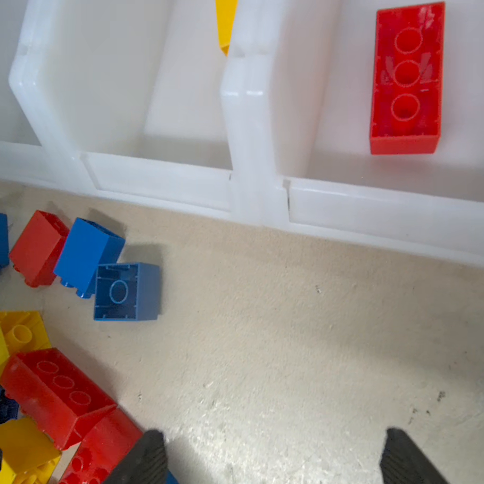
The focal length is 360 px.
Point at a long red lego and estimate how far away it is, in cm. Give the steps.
Pixel: (409, 27)
Edges: (373, 77), (441, 79)
Apparent size = √((441 - 373)² + (79 - 77)²) = 68 px
Actual size ≈ 3.1 cm
Distance from the camera = focal length · actual size / apparent size = 360 · 3.1 / 68 = 16.4 cm
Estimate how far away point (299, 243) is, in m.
0.208
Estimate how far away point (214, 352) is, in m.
0.215
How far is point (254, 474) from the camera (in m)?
0.199
